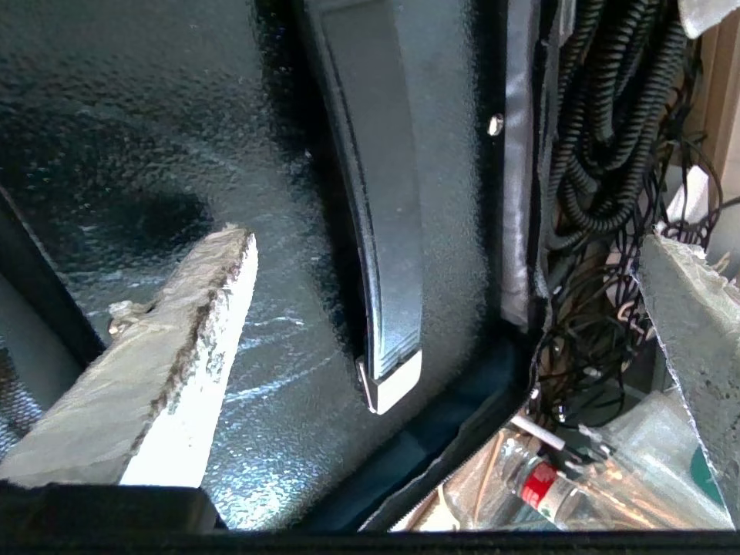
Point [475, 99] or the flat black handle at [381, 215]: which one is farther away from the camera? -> Point [475, 99] is more distant.
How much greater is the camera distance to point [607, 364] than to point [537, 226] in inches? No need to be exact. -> Depth difference is 21 inches.
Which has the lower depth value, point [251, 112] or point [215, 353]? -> Point [215, 353] is nearer.
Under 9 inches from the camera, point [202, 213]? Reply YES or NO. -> YES
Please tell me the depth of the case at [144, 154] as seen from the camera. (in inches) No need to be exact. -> Roughly 5 inches.
